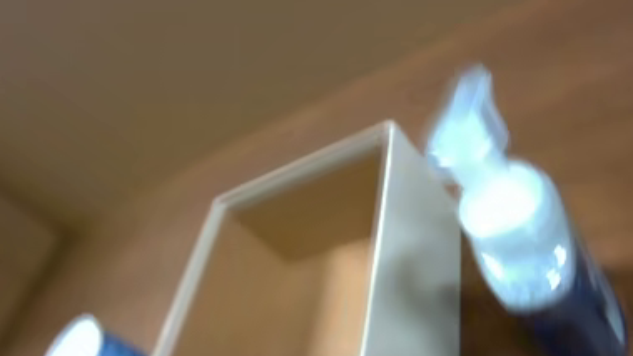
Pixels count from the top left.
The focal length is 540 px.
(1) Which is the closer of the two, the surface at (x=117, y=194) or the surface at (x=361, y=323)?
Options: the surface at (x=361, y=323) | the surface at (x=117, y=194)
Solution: the surface at (x=361, y=323)
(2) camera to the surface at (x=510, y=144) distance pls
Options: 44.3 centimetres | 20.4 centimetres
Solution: 44.3 centimetres
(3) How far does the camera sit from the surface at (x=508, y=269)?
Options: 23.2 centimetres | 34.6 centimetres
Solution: 23.2 centimetres
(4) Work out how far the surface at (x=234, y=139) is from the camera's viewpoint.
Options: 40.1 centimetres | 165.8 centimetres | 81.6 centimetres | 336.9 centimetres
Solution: 81.6 centimetres
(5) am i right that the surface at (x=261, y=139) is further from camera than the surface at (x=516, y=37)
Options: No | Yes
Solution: Yes
